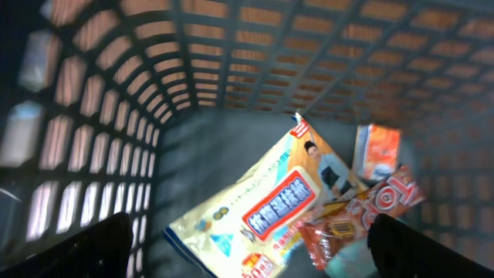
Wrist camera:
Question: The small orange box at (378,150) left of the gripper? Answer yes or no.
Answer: No.

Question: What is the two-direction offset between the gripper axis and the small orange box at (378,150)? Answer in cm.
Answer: 17.5 cm right, 9.0 cm down.

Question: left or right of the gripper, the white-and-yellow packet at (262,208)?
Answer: Right.

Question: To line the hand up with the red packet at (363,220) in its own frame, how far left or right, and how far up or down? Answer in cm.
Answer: 14.1 cm right, 15.3 cm down.

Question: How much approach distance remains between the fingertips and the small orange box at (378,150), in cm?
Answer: About 22.4 cm.

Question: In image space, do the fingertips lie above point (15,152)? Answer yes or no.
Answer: No.

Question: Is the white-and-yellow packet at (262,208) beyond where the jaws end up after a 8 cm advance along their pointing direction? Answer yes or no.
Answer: Yes.

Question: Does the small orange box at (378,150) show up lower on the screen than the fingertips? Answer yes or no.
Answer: No.

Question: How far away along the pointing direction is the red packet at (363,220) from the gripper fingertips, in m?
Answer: About 0.161 m.

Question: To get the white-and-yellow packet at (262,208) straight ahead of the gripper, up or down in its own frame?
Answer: Down.

